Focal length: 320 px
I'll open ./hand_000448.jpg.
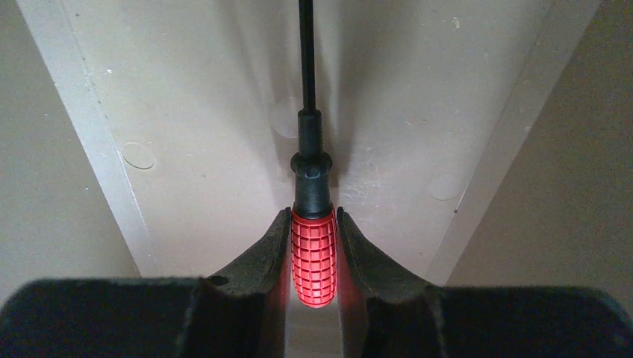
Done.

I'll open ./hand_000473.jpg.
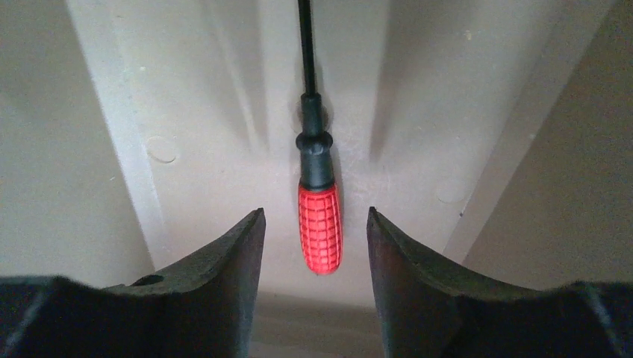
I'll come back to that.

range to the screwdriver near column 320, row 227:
161 millimetres
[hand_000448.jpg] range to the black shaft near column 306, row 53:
109 millimetres
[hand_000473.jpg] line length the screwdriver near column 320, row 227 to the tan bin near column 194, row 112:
81 millimetres
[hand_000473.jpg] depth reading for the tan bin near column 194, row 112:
148 millimetres
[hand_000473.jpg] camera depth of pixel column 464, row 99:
135 millimetres
